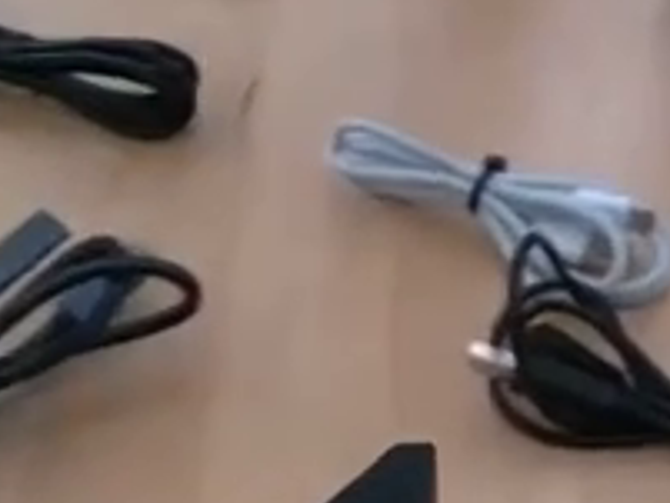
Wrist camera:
- Along the viewing direction, how far away is the spot at pixel [191, 114]?
- Roughly 378 millimeters from the viewpoint.
- How far into the scene is the spot at pixel [351, 8], counting from the camera?
- 419 millimeters.
- The spot at pixel [321, 368] and the spot at pixel [458, 91]: which of them is farther from the lens?
- The spot at pixel [458, 91] is deeper.
- Estimate the camera's range to the spot at pixel [425, 484].
- Looks like 91 millimeters.
